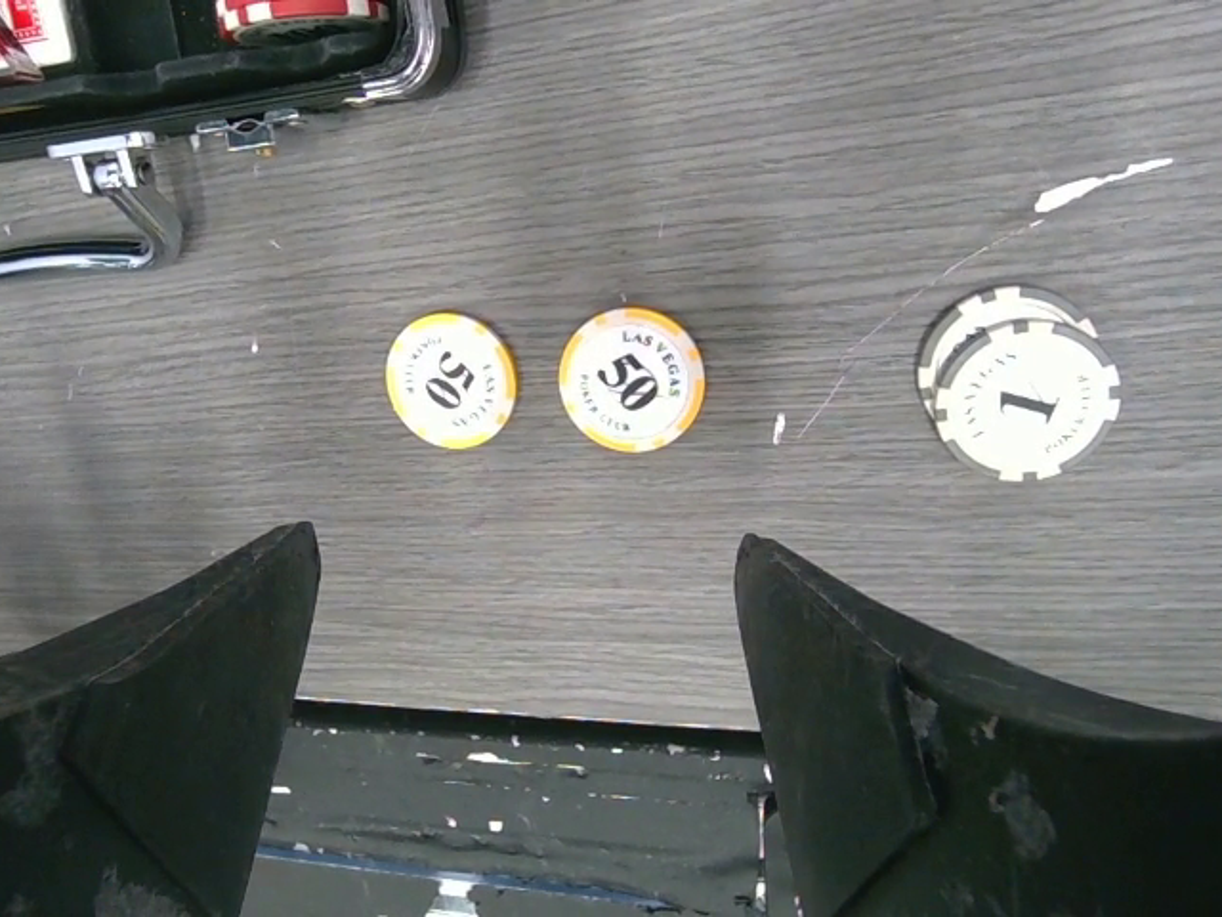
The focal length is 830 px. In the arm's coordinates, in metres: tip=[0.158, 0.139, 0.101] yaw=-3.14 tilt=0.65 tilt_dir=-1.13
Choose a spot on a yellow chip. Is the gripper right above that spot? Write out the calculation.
Yellow chip: at (631, 362)
Going straight down, the gripper lands at: (622, 432)
Offset right in the picture ≈ 0.002 m
Offset up in the picture ≈ 0.020 m
Picture right, in the arm's axes = (cos(yaw), sin(yaw)) = (cos(-3.14), sin(-3.14)) = (-1.000, -0.002)
Picture up, in the arm's axes = (-sin(yaw), cos(yaw)) = (0.002, -1.000)
Move = offset right × picture right + offset up × picture up = 0.002 × (-1.000, -0.002) + 0.020 × (0.002, -1.000) = (-0.002, -0.020) m
Goal = tip + move = (0.158, 0.139) + (-0.002, -0.020) = (0.156, 0.119) m
Length of the move = √((-0.002)² + (-0.020)²) = 0.02010 m
Lined up (within 0.02 m)? 0.02010 ≥ 0.02, so no
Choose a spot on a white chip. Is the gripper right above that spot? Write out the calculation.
White chip: at (1024, 415)
Going straight down, the gripper lands at: (622, 432)
Offset right in the picture ≈ 0.098 m
Offset up in the picture ≈ 0.013 m
Picture right, in the arm's axes = (cos(yaw), sin(yaw)) = (cos(-3.14), sin(-3.14)) = (-1.000, -0.002)
Picture up, in the arm's axes = (-sin(yaw), cos(yaw)) = (0.002, -1.000)
Move = offset right × picture right + offset up × picture up = 0.098 × (-1.000, -0.002) + 0.013 × (0.002, -1.000) = (-0.098, -0.013) m
Goal = tip + move = (0.158, 0.139) + (-0.098, -0.013) = (0.060, 0.126) m
Length of the move = √((-0.098)² + (-0.013)²) = 0.099 m
Lined up (within 0.02 m)? 0.099 ≥ 0.02, so no
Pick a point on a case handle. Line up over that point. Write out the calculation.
Case handle: at (107, 161)
Going straight down, the gripper lands at: (622, 432)
Offset right in the picture ≈ -0.132 m
Offset up in the picture ≈ 0.070 m
Picture right, in the arm's axes = (cos(yaw), sin(yaw)) = (cos(-3.14), sin(-3.14)) = (-1.000, -0.002)
Picture up, in the arm's axes = (-sin(yaw), cos(yaw)) = (0.002, -1.000)
Move = offset right × picture right + offset up × picture up = -0.132 × (-1.000, -0.002) + 0.070 × (0.002, -1.000) = (0.132, -0.070) m
Goal = tip + move = (0.158, 0.139) + (0.132, -0.070) = (0.290, 0.069) m
Length of the move = √(0.132² + (-0.070)²) = 0.149 m
Lined up already (within 0.02 m)? 0.149 ≥ 0.02, so no
